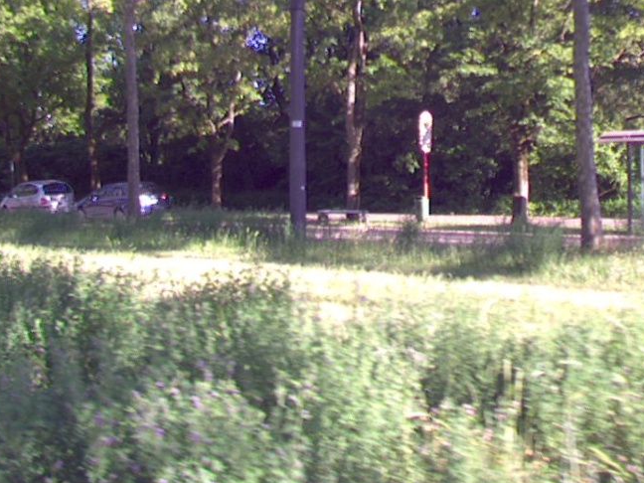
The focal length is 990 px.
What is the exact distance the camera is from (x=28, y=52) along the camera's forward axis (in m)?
42.7

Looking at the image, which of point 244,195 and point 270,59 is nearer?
point 270,59

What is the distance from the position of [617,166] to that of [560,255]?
20978mm

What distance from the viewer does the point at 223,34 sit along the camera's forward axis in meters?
39.9

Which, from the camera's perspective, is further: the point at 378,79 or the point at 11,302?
the point at 378,79

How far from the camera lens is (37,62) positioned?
4722 centimetres

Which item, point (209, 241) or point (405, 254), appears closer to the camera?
point (405, 254)

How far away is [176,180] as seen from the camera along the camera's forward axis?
175 feet

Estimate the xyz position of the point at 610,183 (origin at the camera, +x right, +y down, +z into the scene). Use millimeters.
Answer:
(11409, -2218, 38250)

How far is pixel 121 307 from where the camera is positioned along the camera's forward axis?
8.84 m

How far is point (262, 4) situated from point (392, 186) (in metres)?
8.85

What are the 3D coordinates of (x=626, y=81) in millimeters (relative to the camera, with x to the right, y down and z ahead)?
(11321, -5713, 35700)

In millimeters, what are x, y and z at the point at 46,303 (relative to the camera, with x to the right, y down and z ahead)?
(-2337, 499, 8762)

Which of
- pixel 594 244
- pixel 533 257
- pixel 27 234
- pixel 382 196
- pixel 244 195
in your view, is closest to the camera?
pixel 533 257

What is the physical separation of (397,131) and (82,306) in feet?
103

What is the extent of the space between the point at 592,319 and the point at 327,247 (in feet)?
33.4

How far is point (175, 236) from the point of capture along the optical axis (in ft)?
75.2

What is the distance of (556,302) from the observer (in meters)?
9.99

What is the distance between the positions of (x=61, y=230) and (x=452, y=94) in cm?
2034

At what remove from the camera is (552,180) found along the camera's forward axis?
43.0 m

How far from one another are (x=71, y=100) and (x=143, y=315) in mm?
40306

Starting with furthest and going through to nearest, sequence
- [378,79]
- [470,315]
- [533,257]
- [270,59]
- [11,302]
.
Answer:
[270,59] > [378,79] > [533,257] > [470,315] > [11,302]

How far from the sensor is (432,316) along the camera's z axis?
990 centimetres
